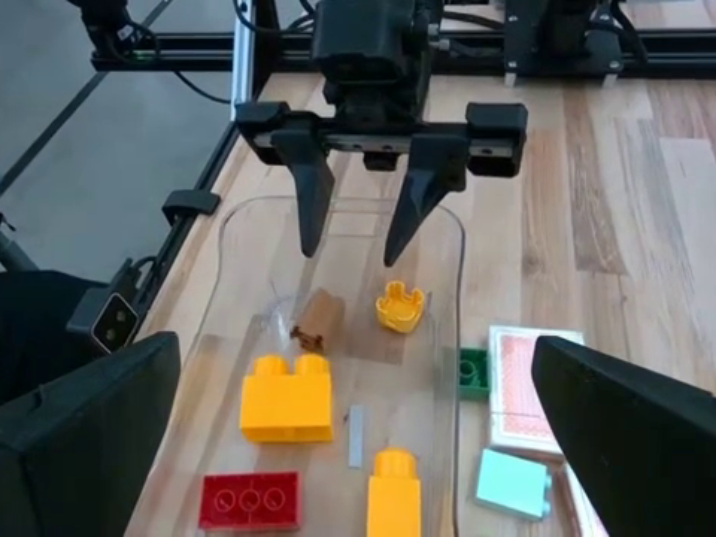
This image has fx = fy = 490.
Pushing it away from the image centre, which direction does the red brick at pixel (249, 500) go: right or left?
left
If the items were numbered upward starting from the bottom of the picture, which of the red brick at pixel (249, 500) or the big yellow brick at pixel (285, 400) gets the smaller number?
the red brick
